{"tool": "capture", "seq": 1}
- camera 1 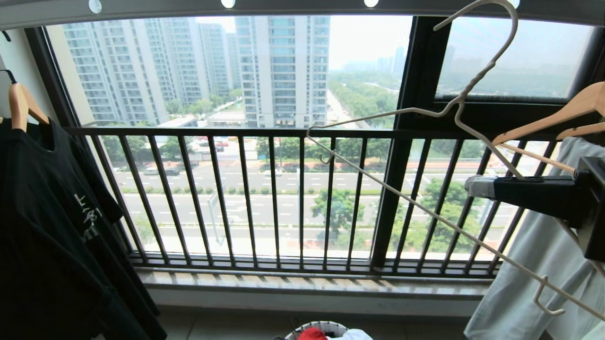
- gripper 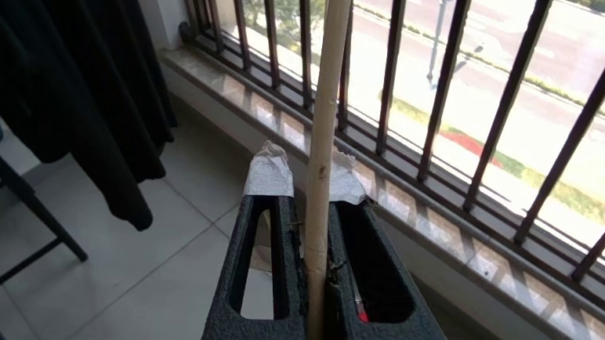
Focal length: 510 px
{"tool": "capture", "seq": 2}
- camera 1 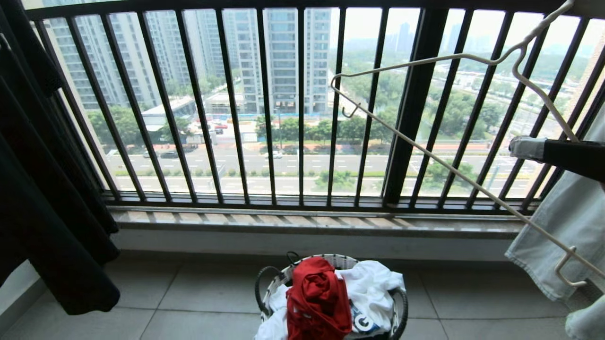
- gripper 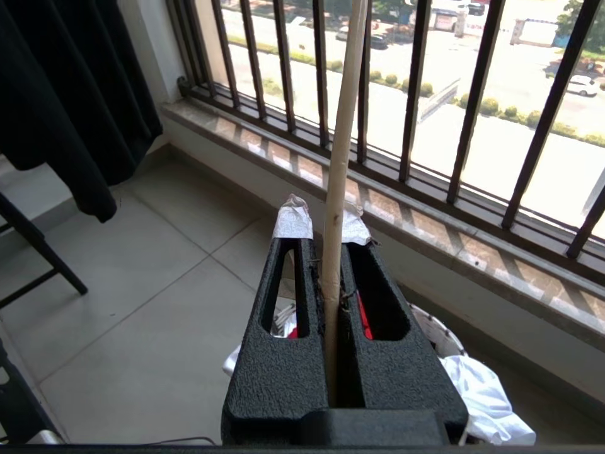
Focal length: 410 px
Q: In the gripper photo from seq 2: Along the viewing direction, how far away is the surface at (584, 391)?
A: 0.83 meters.
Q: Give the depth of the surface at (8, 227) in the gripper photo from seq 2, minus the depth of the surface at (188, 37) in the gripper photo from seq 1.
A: -0.31 meters.
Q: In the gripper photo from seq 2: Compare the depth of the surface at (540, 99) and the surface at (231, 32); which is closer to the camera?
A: The surface at (540, 99).
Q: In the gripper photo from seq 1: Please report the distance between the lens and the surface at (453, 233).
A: 1.16 meters.
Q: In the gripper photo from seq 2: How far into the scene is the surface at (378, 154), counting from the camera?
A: 1.05 meters.
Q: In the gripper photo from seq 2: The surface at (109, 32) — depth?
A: 0.74 meters.
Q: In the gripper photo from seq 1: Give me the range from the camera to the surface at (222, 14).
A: 1.57 meters.
